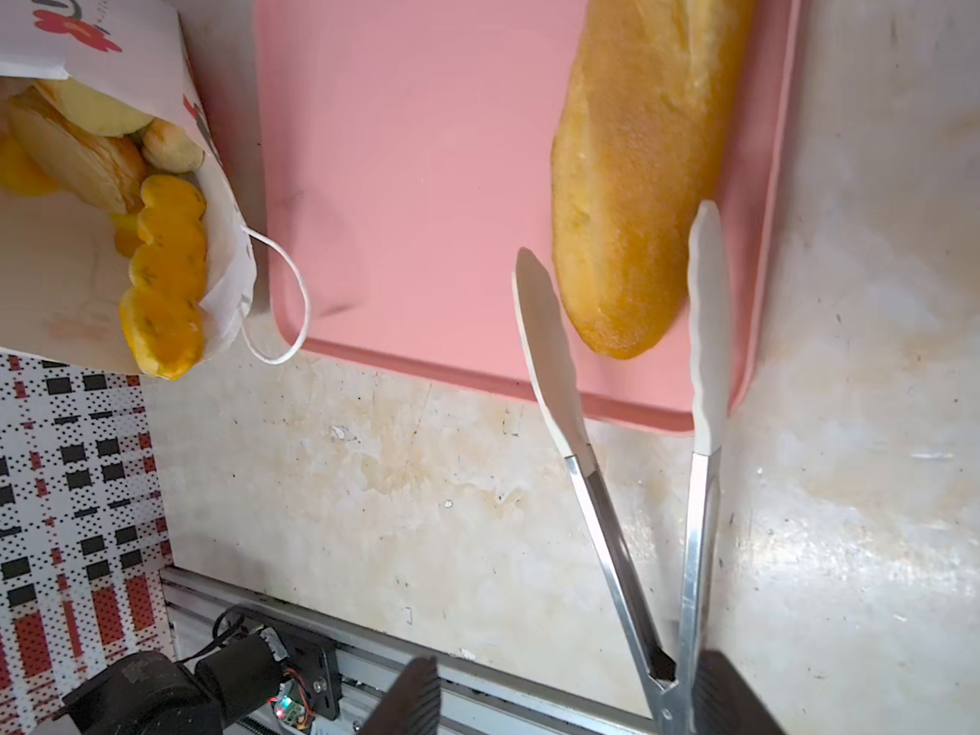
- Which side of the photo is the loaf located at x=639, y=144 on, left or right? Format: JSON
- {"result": "right"}
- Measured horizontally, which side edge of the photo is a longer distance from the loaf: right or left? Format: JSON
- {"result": "left"}
